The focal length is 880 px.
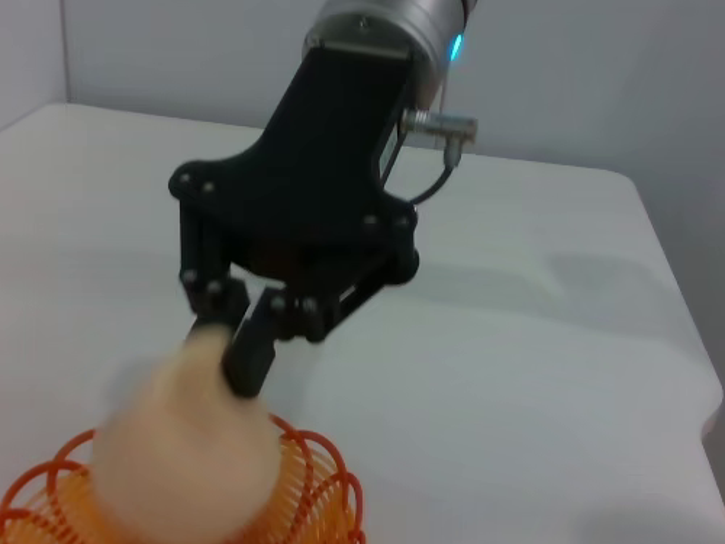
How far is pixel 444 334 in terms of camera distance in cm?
57.9

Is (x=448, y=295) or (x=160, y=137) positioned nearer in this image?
(x=448, y=295)

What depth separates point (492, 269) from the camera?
0.669 m

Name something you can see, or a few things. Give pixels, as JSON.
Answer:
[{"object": "pastry", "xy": [184, 453]}]

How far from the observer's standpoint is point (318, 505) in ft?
1.250

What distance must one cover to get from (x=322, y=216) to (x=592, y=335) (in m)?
0.351

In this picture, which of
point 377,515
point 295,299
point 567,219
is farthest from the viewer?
point 567,219

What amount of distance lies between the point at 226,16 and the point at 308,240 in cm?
65.0

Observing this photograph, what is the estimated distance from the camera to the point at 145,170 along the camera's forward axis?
78.3 cm

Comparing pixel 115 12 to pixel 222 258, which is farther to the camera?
pixel 115 12

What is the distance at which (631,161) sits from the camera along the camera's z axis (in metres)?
0.870

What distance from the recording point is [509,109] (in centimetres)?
86.7

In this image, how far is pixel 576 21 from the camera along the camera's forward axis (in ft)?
2.691

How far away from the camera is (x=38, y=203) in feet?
2.299

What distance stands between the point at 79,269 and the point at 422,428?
277 millimetres

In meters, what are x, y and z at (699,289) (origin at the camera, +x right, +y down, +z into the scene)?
(0.340, 0.018, 0.916)

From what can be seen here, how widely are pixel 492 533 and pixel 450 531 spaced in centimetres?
2.0

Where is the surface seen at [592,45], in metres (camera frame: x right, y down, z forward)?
(0.209, -0.206, 0.827)
